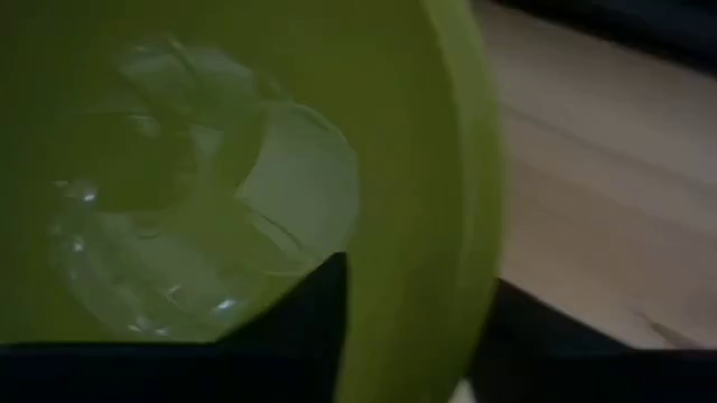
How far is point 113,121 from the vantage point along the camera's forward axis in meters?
0.142

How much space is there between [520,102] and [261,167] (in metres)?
0.106

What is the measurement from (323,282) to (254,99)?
0.292 feet

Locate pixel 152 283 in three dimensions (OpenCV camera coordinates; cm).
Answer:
(-7.8, 3.1, 13.6)

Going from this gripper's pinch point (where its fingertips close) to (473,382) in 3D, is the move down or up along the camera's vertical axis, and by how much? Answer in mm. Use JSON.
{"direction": "down", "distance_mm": 22}

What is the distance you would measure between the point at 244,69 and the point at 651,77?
0.151 m

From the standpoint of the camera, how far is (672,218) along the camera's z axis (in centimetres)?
13.4

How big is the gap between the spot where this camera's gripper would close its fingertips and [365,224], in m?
0.025

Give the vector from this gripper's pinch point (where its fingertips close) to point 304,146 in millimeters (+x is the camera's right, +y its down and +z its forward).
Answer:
(-32, -40, 29)

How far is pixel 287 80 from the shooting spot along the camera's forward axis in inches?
5.35

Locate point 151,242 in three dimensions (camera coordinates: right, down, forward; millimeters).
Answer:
(-80, 15, 139)

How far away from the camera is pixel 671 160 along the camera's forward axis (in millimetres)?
132

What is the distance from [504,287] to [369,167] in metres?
0.066

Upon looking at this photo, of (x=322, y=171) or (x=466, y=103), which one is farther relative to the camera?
(x=322, y=171)

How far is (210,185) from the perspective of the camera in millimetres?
140

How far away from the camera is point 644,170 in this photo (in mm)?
134

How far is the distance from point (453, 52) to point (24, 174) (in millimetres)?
158

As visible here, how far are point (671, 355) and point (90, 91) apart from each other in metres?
0.181

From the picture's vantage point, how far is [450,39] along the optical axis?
77mm

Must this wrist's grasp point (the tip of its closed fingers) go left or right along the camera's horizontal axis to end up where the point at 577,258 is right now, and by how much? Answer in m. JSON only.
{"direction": "right", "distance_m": 0.076}

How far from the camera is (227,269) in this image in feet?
0.450

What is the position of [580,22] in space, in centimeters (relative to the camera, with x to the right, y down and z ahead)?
(8.4, -6.9, 13.7)

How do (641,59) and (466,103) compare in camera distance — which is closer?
(466,103)

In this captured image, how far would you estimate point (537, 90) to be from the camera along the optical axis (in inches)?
5.66

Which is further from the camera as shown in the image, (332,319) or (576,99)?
(576,99)
